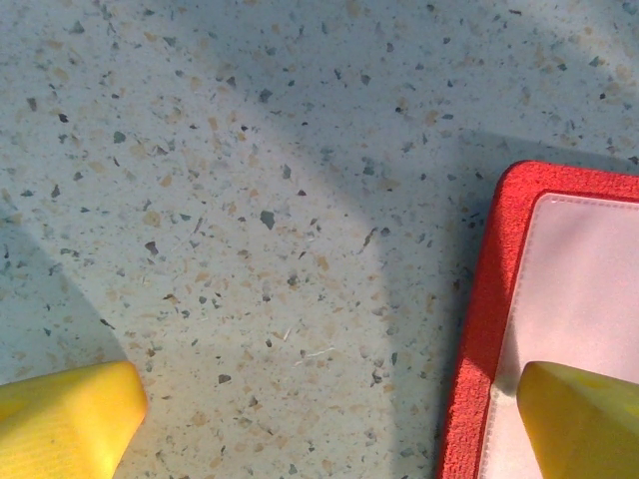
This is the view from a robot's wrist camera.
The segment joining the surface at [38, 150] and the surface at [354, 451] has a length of 10.4 centimeters.
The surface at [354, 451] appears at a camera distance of 9.7 centimeters.
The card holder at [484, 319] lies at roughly 9.2 centimeters from the camera.
